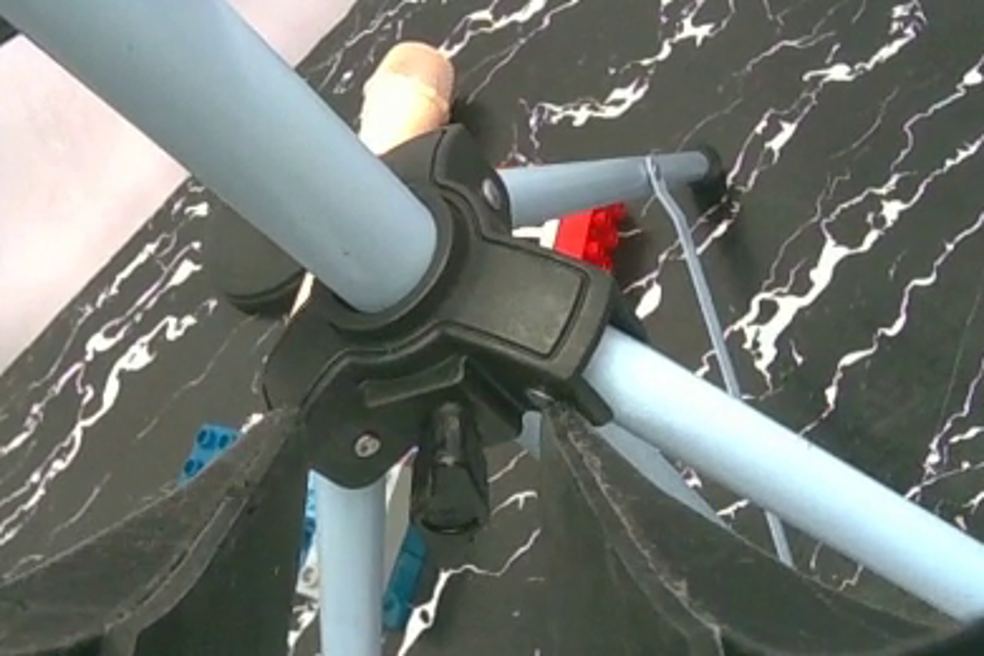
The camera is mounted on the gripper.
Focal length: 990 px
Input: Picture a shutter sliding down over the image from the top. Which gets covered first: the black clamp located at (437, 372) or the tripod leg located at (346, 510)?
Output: the black clamp
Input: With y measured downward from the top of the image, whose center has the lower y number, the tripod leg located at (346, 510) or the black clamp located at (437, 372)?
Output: the black clamp
